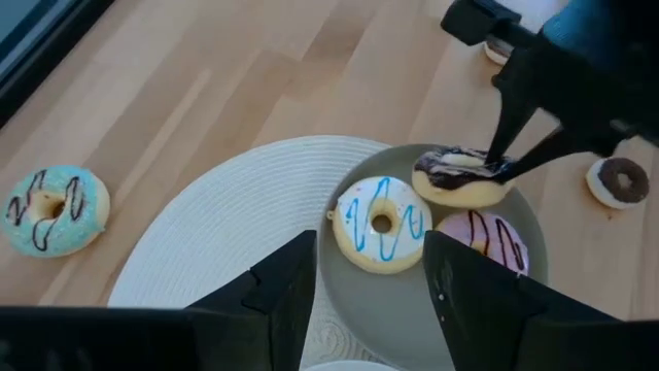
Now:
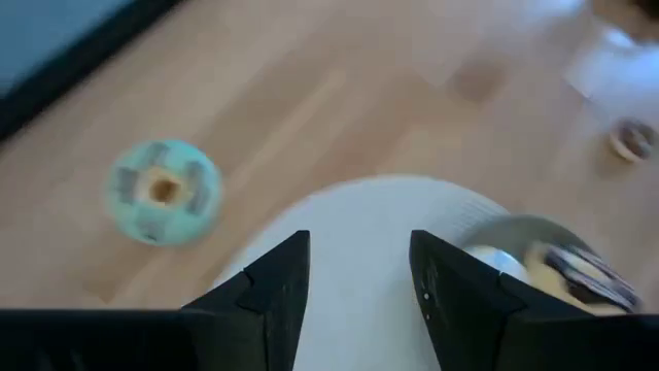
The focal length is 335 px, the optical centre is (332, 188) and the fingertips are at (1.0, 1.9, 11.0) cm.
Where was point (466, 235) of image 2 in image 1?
[349, 177]
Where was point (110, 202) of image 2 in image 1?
[5, 228]
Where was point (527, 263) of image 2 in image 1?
[412, 181]
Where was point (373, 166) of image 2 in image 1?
[249, 141]
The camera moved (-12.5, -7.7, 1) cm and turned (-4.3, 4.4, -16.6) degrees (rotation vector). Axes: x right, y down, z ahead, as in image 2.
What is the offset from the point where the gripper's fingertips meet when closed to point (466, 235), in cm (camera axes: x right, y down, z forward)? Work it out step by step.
Match in image 1: (349, 177)
Lens distortion: small
Corrected for the turn = (349, 177) rotated by (4.3, -4.4, 16.6) degrees = (330, 154)
Shift in x = 330 - 466 = -136 px
Pixels from centre = 330 - 332 = -2 px
Depth = (focal length * move right - pixels from centre * move ahead) / shift = (335 * (-12.5) - (-2) * 1) / (-136) = (-4187.5 - (-2)) / (-136) = -4185.5 / (-136) = 30.8 cm
Right of the camera ≈ 12.5 cm
Down from the camera ≈ 4.4 cm
From the fingertips = (right, down, depth) - fingertips = (12.5, 4.4, 30.8) - (1.0, 1.9, 11.0) = (11.5, 2.5, 19.8) cm
Would closing now pinch that exact spot? no
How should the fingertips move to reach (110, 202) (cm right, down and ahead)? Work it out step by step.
Match in image 1: (5, 228)
Lens distortion: small
Corrected for the turn = (5, 228) rotated by (4.3, -4.4, 16.6) degrees = (-45, 98)
Shift in x = -45 - 110 = -155 px
Pixels from centre = -45 - 332 = -377 px
Depth = (focal length * move right - pixels from centre * move ahead) / shift = (335 * (-12.5) - (-377) * 1) / (-155) = (-4187.5 - (-377)) / (-155) = -3810.5 / (-155) = 24.6 cm
Right of the camera ≈ -16.5 cm
Down from the camera ≈ 1.1 cm
From the fingertips = (right, down, depth) - fingertips = (-16.5, 1.1, 24.6) - (1.0, 1.9, 11.0) = (-17.5, -0.8, 13.6) cm
Would closing now pinch that exact spot? no
